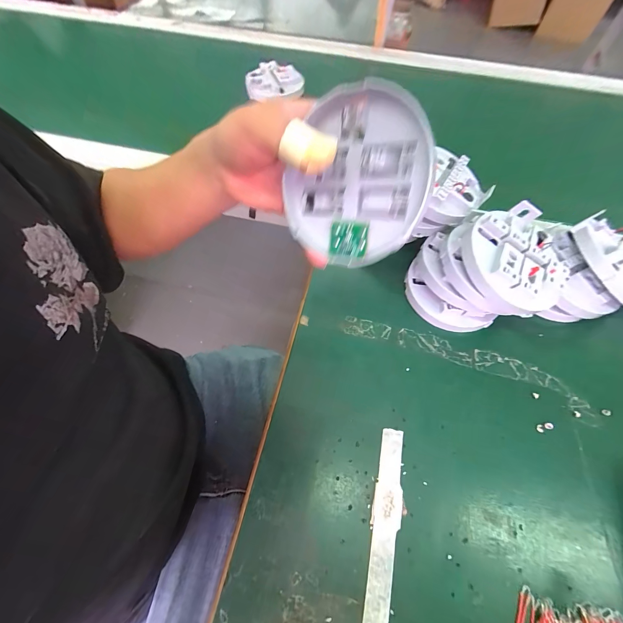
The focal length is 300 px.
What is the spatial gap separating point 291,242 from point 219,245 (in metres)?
0.132

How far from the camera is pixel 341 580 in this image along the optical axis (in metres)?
0.226

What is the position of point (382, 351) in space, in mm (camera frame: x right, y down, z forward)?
(74, 41, 312)

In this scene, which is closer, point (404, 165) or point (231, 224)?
point (404, 165)

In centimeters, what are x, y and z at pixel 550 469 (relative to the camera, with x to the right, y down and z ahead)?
(20.9, 13.8, 26.4)

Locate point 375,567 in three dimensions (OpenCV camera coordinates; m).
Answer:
(0.049, 0.195, 0.229)

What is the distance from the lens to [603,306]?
1.005 ft

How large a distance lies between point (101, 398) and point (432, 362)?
299 mm

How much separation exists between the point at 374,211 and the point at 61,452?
11.13 inches

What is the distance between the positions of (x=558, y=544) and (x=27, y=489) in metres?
0.396

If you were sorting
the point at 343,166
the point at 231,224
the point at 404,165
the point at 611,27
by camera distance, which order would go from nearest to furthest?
1. the point at 404,165
2. the point at 343,166
3. the point at 231,224
4. the point at 611,27

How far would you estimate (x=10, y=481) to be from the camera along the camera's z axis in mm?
201

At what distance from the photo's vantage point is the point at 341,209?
0.696 feet

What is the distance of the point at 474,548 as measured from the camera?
23.7 centimetres

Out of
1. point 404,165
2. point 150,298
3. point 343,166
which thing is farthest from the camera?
point 150,298

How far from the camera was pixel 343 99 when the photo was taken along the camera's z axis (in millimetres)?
183

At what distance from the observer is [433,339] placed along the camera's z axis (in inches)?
12.51

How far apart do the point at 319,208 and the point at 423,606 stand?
0.301 m

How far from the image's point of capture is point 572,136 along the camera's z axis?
0.718 metres

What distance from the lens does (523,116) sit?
27.43 inches

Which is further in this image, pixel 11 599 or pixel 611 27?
pixel 611 27

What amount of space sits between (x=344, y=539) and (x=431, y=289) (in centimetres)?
24.3

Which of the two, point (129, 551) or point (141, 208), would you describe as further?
point (141, 208)
